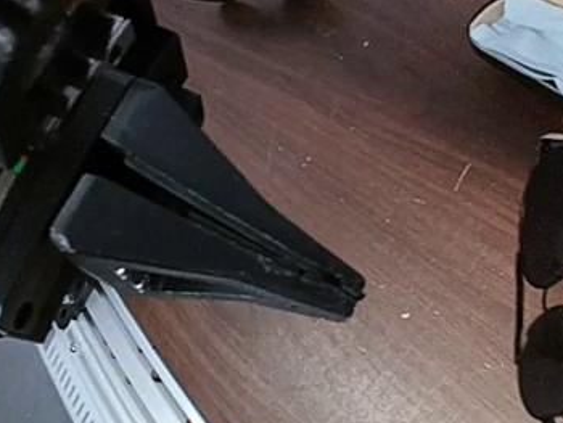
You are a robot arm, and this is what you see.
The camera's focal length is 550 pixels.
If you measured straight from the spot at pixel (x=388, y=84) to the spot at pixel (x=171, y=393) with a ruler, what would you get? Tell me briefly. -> The distance is about 11.1 inches.
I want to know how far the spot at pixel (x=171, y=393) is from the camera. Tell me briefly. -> Around 15.9 inches.
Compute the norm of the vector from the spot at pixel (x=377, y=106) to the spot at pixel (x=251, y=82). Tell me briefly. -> Roughly 4.9 inches in a straight line.
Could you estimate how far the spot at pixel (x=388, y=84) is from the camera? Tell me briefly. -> About 14.1 inches from the camera.
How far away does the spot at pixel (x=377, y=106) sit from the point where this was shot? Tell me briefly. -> About 14.2 inches.
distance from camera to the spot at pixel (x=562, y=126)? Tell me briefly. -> That's 11.0 inches.
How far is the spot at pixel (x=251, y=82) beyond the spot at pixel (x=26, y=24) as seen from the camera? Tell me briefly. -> Depth difference is 14.8 inches.
